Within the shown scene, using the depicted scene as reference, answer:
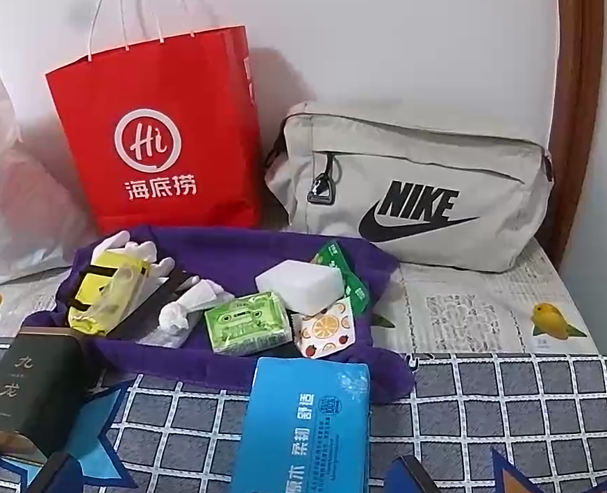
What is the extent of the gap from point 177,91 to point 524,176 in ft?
1.386

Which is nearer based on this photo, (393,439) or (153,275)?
(393,439)

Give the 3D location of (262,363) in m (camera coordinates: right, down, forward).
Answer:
(-0.031, 0.090, 0.321)

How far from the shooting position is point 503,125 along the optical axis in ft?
2.015

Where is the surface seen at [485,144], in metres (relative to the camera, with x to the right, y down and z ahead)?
(0.224, -0.133, 0.486)

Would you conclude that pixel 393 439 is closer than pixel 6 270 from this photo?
Yes

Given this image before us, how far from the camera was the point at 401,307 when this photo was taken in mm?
454

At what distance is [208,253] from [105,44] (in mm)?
347

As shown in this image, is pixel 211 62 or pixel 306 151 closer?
pixel 211 62

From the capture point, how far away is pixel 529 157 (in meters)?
0.490

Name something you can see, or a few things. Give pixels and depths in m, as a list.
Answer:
- dark green tin (24, 399): 0.280 m
- blue tissue pack (298, 469): 0.241 m
- purple towel (239, 250): 0.525 m
- white sponge block (302, 285): 0.416 m
- yellow pouch (107, 295): 0.406 m
- green tissue pack (246, 323): 0.389 m

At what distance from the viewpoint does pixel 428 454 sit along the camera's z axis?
303mm

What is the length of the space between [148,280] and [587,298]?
660 mm

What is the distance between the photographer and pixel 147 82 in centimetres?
44.5

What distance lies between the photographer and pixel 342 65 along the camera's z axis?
0.570 metres

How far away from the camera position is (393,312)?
446mm

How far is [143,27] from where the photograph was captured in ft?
1.701

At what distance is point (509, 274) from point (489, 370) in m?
0.192
